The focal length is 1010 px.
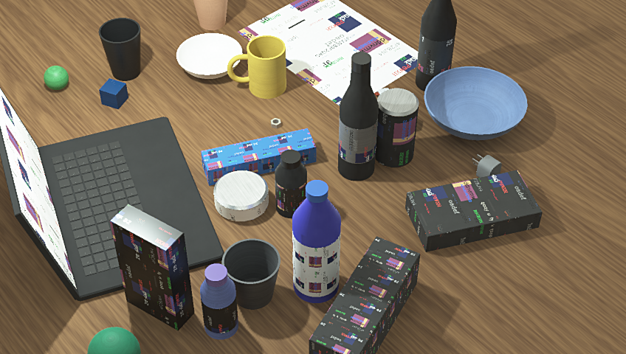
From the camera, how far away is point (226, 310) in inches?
54.34

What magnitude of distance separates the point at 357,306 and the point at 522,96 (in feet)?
1.806

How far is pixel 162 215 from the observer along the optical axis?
1569 millimetres

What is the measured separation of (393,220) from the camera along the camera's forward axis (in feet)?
5.185

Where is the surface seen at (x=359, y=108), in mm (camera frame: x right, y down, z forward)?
(71, -104, 1532)

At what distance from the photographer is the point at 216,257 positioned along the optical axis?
1.512 meters

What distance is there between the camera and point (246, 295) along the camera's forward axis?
1.425 metres

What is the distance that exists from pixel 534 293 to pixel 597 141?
358 millimetres

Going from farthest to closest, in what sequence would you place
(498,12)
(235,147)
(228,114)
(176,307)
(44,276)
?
(498,12) → (228,114) → (235,147) → (44,276) → (176,307)

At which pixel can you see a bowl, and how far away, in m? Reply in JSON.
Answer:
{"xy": [475, 102], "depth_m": 1.766}

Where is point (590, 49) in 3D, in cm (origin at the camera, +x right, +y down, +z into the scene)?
(51.4, -23.6, 187.6)

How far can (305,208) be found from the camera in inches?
53.43

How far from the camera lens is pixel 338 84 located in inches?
71.07

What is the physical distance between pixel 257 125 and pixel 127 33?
29.6 cm

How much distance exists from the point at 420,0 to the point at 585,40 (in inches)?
12.78

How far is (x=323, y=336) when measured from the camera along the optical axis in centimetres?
134.1

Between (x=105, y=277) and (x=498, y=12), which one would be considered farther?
(x=498, y=12)

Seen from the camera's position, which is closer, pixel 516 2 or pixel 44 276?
pixel 44 276
